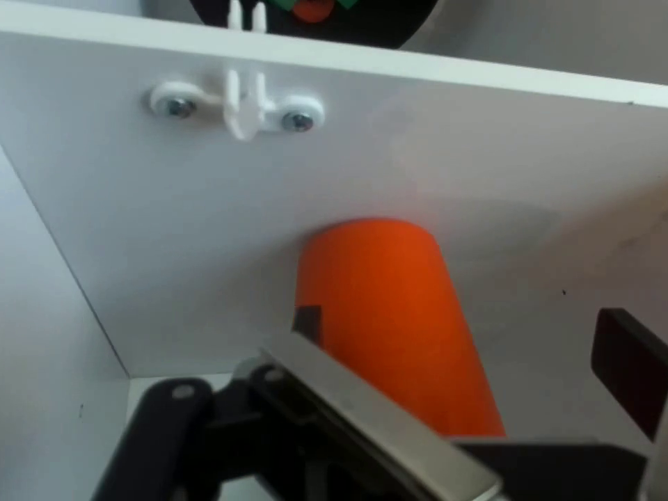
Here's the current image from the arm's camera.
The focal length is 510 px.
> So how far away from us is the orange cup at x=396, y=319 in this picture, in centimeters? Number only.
15.9
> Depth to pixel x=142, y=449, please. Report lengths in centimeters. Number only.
8.8
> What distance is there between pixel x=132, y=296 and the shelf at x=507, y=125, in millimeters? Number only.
170
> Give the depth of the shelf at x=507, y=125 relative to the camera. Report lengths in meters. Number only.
0.146
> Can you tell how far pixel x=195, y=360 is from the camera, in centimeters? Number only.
32.2
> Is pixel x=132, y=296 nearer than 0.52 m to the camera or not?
Yes
